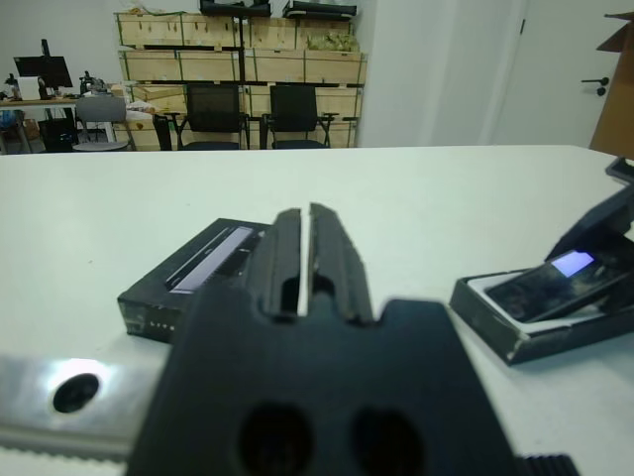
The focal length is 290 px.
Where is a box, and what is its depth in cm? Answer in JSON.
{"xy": [153, 306], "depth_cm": 14.5}
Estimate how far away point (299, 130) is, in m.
2.557
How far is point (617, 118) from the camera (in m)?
1.690
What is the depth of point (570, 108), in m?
2.156
